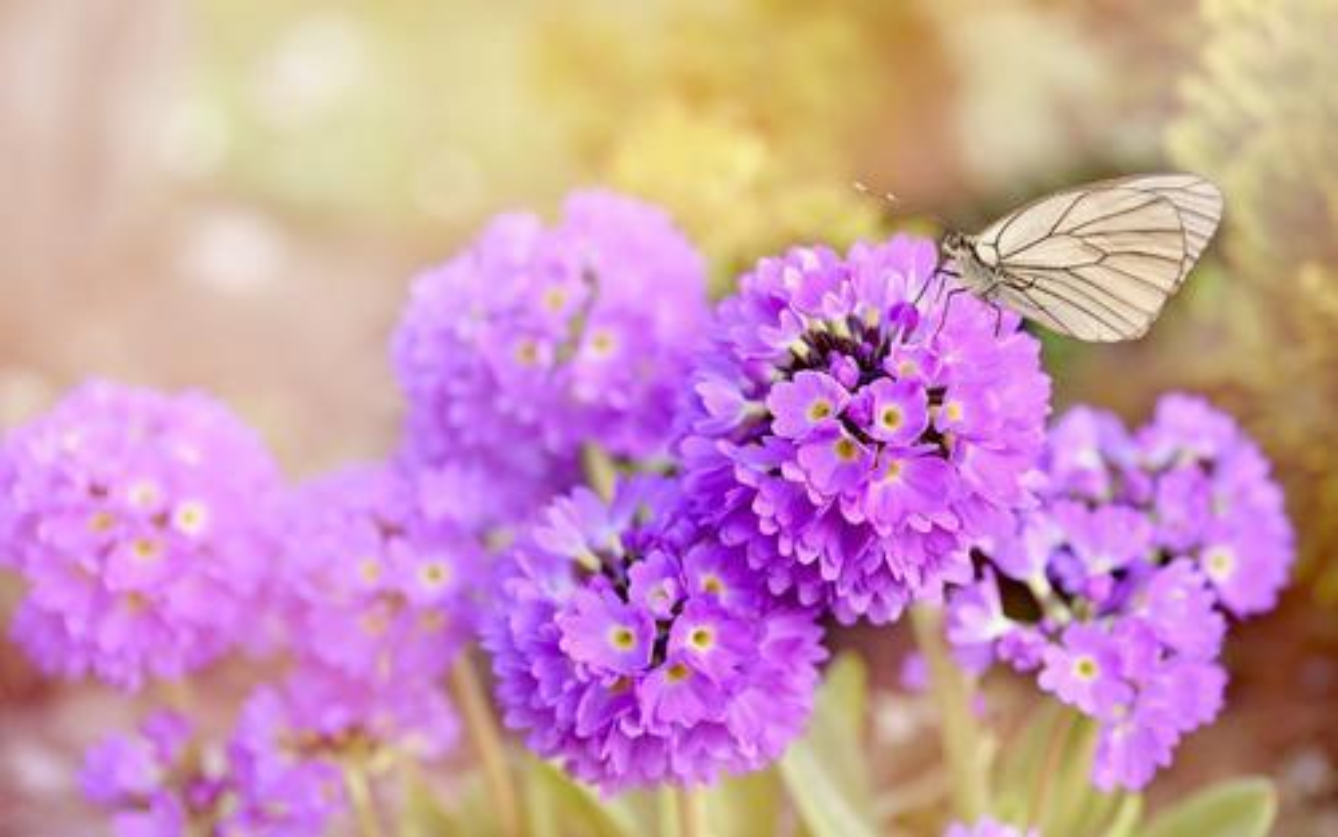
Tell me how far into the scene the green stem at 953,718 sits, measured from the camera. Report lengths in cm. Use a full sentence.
The z-distance from the camera to the green stem at 953,718 is 50.1 centimeters.
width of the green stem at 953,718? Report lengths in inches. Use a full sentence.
To grasp the green stem at 953,718, the gripper must open about 0.2 inches.
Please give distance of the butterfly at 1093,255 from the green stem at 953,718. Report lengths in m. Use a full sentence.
Between the butterfly at 1093,255 and the green stem at 953,718, the distance is 0.101 meters.
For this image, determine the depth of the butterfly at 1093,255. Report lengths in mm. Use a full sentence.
The depth of the butterfly at 1093,255 is 440 millimeters.
